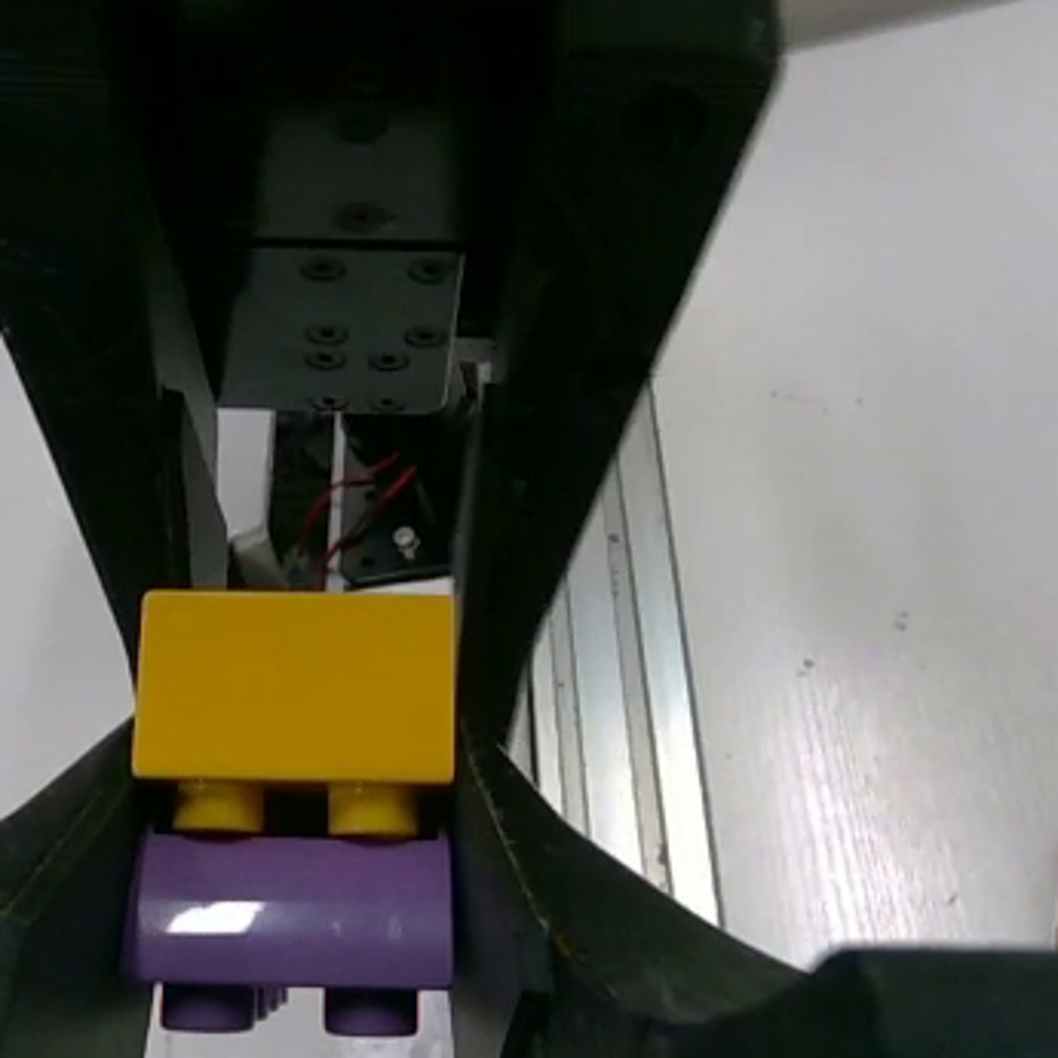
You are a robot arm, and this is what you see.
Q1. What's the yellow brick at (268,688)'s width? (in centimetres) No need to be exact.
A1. 2

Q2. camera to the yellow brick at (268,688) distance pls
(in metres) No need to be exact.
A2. 0.12

